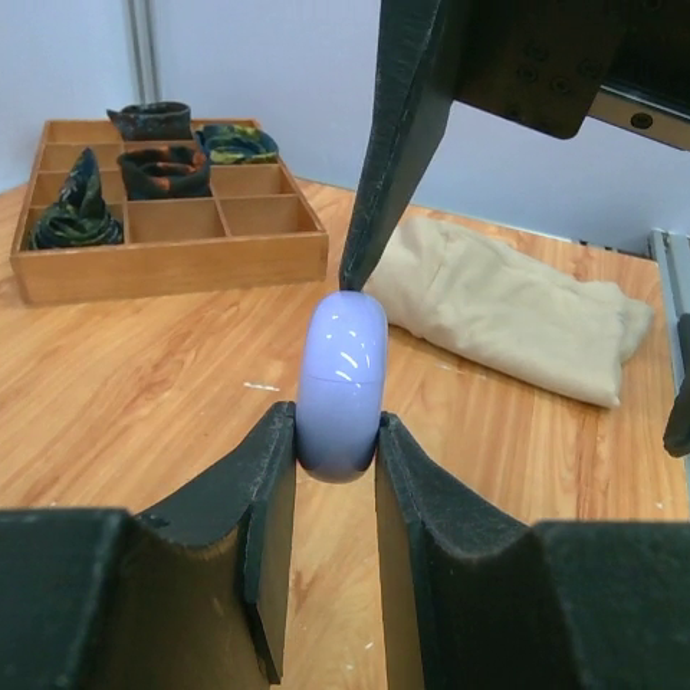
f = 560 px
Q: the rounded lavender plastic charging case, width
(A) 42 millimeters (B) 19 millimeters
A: B
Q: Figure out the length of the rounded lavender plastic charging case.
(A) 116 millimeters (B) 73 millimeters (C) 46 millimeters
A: C
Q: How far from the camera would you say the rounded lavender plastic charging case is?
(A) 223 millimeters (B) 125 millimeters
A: B
